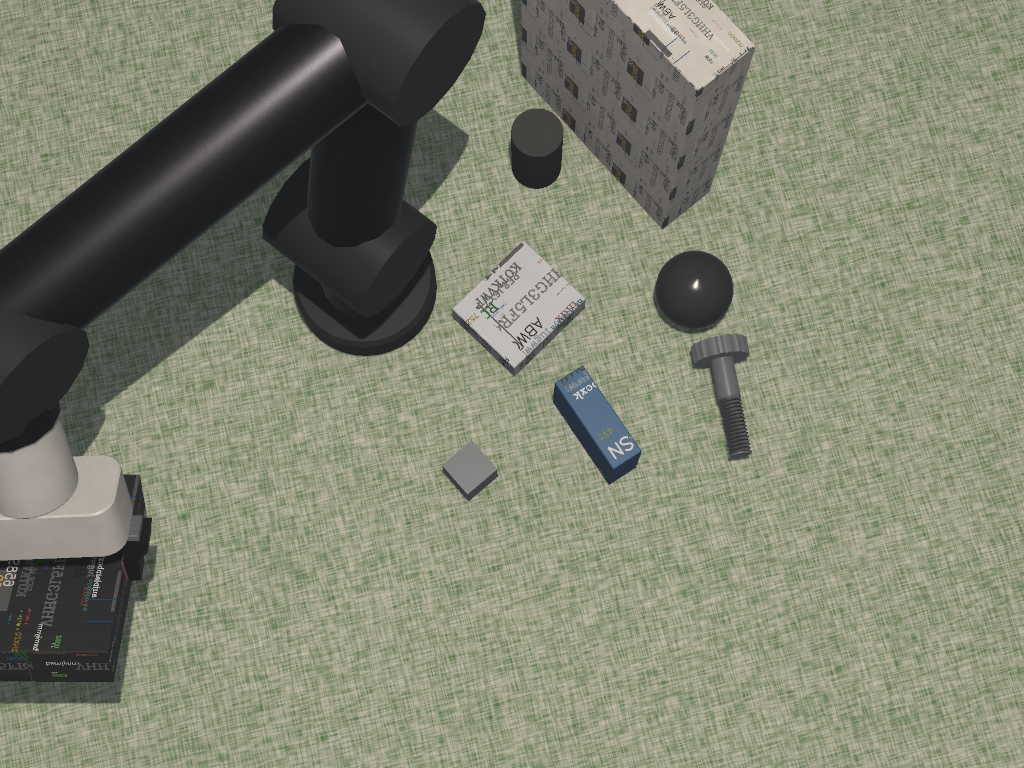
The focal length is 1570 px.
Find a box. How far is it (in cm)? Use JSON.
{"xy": [519, 308], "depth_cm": 134.0}
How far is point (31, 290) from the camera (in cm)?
98.0
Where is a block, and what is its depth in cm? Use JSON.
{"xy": [470, 470], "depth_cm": 130.1}
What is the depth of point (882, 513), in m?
1.324
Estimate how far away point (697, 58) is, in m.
1.118
